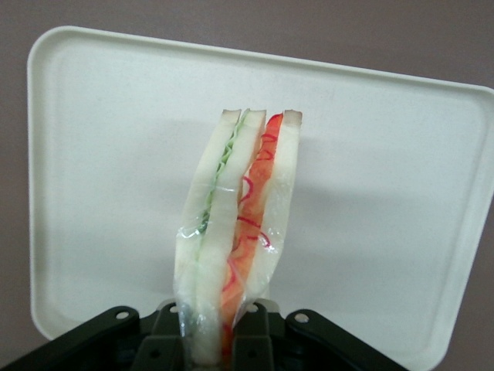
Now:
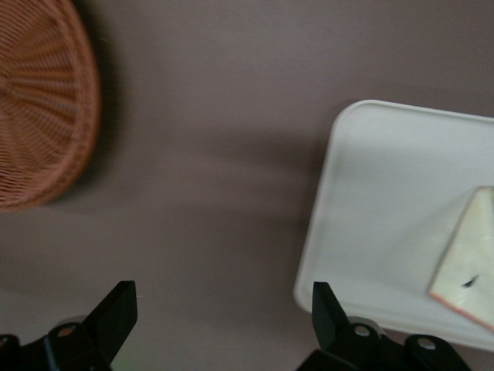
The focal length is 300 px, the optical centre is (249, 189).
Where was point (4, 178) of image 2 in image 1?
out of view
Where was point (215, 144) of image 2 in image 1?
out of view
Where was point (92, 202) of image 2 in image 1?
out of view
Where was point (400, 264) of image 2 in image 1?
[172, 262]
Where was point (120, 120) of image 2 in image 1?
out of view
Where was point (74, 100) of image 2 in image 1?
out of view
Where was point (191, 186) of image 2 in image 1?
out of view
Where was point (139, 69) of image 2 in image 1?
out of view
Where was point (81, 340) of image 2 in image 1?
on the gripper
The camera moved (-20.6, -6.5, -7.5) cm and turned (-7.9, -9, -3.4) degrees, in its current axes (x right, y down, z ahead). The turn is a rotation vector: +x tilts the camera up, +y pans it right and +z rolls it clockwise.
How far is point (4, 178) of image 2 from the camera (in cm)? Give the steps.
In image 1: out of view, so can't triangulate
Depth ≈ 37.0 cm
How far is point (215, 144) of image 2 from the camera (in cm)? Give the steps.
In image 1: out of view, so can't triangulate
Depth ≈ 33.7 cm
